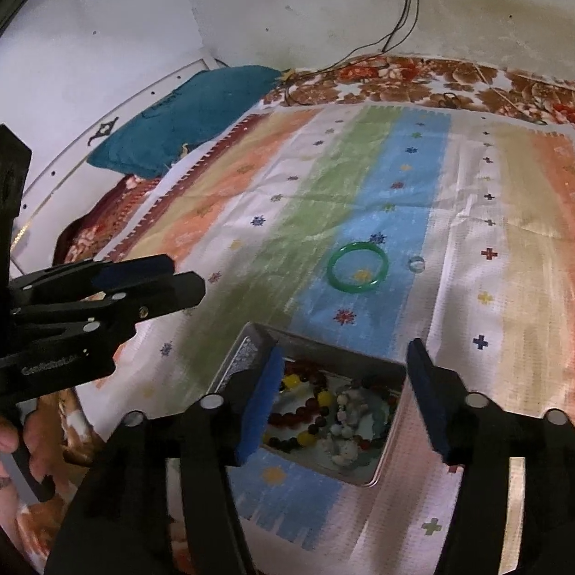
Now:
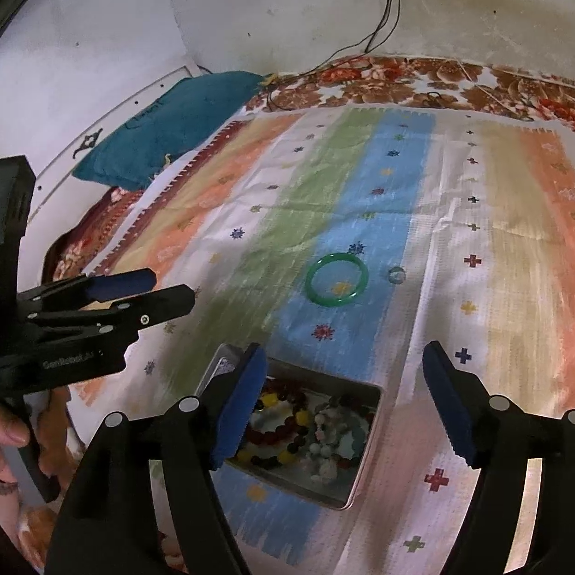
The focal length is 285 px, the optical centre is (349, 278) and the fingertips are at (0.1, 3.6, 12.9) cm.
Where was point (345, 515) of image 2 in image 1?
[363, 497]
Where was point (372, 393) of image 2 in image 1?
[396, 374]
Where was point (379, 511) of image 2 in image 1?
[397, 493]
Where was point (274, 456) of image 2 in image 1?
[293, 438]
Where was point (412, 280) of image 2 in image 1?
[431, 270]
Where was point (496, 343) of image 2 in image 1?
[510, 332]
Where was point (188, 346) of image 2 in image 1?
[207, 329]
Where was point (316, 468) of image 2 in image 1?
[336, 449]
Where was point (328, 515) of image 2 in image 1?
[347, 497]
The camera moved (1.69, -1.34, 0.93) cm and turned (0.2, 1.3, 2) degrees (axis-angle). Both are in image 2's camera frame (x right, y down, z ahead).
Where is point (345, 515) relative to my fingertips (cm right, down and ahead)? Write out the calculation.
In image 1: (363, 497)
Lens distortion: too large to triangulate
Depth by eye ~ 17.1 cm
Right of the camera ~ -0.3 cm
Down from the camera ~ 19.2 cm
Offset = (right, down, depth) - fingertips = (-0.3, 19.2, 17.1) - (0.1, 3.6, 12.9) = (-0.4, 15.6, 4.2) cm
Is that point where the fingertips would close? no
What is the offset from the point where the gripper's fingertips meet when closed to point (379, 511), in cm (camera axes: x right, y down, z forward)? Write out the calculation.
In image 1: (397, 493)
Lens distortion: too large to triangulate
Depth by eye ~ 16.9 cm
Right of the camera ~ 2.4 cm
Down from the camera ~ 18.5 cm
Offset = (right, down, depth) - fingertips = (2.4, 18.5, 16.9) - (0.1, 3.6, 12.9) = (2.3, 14.9, 4.0) cm
Is that point where the fingertips would close? no
